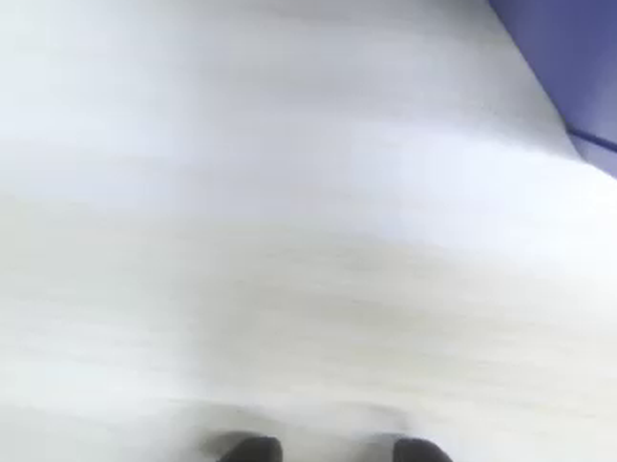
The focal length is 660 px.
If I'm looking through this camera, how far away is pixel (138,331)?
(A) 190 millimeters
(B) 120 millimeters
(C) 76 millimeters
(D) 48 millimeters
(B) 120 millimeters
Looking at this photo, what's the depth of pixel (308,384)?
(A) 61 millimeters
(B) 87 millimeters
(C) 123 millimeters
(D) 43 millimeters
(C) 123 millimeters
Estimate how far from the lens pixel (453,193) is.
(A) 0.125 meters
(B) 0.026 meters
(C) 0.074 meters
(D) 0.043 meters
(A) 0.125 meters
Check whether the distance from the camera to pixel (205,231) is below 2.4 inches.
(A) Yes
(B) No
(B) No
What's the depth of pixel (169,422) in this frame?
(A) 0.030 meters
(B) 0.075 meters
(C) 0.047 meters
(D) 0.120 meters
(D) 0.120 meters
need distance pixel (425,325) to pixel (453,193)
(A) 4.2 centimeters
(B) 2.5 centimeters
(B) 2.5 centimeters
